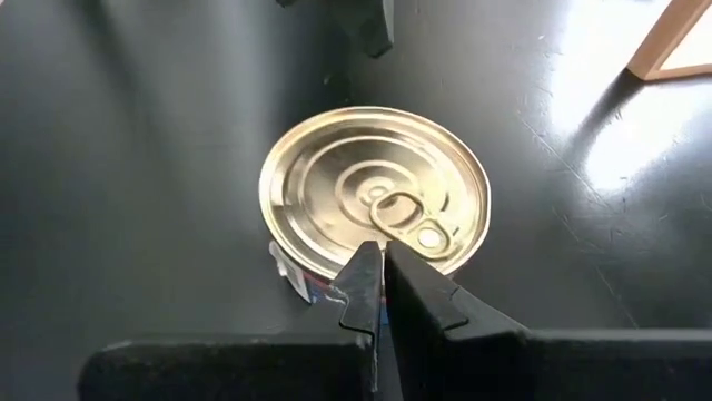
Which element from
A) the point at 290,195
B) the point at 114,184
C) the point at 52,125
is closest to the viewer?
the point at 290,195

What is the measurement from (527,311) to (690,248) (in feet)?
0.323

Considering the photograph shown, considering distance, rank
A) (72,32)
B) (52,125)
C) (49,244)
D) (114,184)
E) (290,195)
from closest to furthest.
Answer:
(290,195) < (49,244) < (114,184) < (52,125) < (72,32)

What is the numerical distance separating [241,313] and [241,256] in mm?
27

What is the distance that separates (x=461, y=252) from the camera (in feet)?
0.396

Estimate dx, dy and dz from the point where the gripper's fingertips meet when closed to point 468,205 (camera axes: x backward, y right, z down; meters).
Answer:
(-0.022, 0.031, -0.016)

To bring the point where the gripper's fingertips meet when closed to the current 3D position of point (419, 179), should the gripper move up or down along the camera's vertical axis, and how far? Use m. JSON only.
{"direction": "up", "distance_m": 0.026}

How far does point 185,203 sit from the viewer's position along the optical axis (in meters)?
0.182

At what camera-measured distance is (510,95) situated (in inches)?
9.80

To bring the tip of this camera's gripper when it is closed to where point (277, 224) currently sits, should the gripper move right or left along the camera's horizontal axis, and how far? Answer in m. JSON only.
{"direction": "left", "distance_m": 0.037}

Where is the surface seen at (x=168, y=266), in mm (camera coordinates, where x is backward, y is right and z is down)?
(-160, -83, 30)

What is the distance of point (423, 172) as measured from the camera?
139 mm

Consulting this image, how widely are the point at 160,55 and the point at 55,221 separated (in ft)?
0.479

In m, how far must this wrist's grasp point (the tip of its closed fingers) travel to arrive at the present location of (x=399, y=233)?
0.017

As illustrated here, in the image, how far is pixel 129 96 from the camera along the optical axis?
232 millimetres

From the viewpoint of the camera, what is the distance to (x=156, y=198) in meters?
0.182

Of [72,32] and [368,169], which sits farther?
[72,32]

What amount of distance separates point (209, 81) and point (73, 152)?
3.55 inches

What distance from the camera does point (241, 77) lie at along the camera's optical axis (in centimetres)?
24.8

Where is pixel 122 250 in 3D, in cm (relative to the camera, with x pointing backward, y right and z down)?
(-16.4, -10.6, 2.4)

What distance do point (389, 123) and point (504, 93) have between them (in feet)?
0.466

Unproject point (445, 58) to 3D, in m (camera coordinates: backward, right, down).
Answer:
(-0.274, 0.069, -0.106)

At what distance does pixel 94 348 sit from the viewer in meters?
0.138

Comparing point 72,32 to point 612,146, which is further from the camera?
point 72,32

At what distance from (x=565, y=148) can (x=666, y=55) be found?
11.7 cm

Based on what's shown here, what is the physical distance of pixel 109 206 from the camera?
178 mm

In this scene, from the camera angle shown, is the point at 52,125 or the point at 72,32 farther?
the point at 72,32
